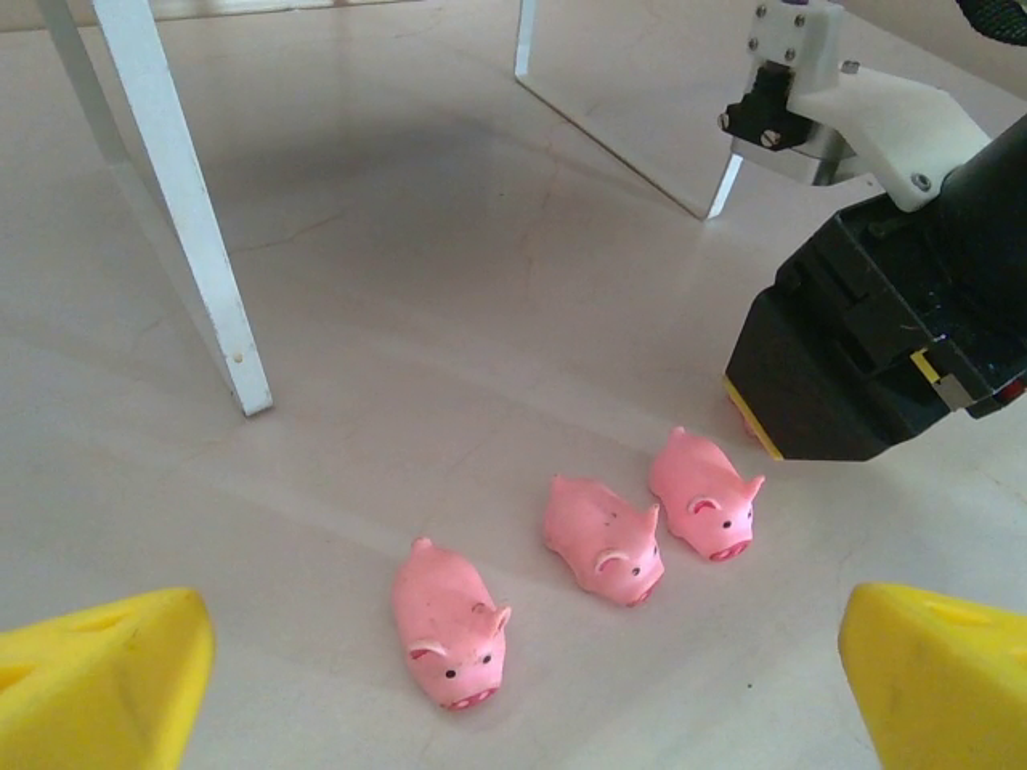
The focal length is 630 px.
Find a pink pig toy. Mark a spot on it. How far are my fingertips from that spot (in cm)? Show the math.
Where the fingertips would meet: at (524, 619), depth ~ 9.4 cm
Pink pig toy: at (600, 536), depth ~ 21.0 cm
Forward = object depth - fingertip depth = 21.0 - 9.4 = 11.6 cm
Right of the fingertips ~ 2.7 cm
Down from the fingertips ~ 1.6 cm
Total distance = sqrt(forward**2 + right**2 + down**2) = sqrt(11.6**2 + 2.7**2 + 1.6**2) = 12.0 cm
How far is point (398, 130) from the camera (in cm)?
41.2
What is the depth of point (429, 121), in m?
0.424
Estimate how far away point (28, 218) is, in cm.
31.6
